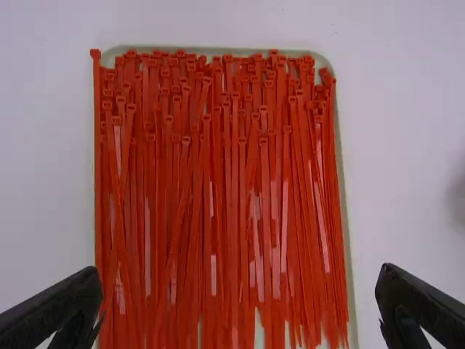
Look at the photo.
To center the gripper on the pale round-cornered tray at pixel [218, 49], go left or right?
Hmm, left.
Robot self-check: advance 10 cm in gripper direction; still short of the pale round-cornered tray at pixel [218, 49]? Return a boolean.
true
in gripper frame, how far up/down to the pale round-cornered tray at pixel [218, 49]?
It's 6.2 cm up.
